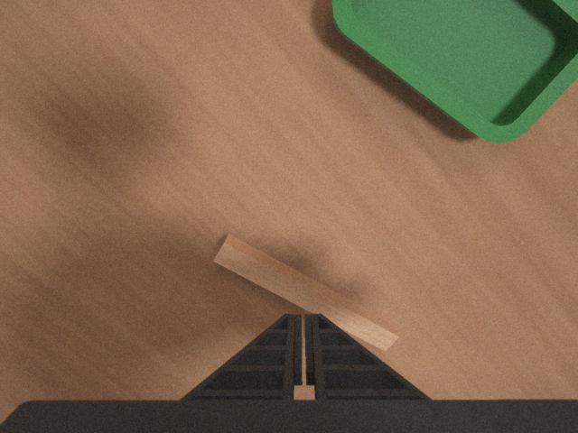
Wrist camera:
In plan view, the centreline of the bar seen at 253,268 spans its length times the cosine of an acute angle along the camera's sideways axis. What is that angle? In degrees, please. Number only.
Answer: 30
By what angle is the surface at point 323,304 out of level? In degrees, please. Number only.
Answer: 0
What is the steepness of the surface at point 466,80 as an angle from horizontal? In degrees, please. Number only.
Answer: 0
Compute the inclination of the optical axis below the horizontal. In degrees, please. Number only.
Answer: 66
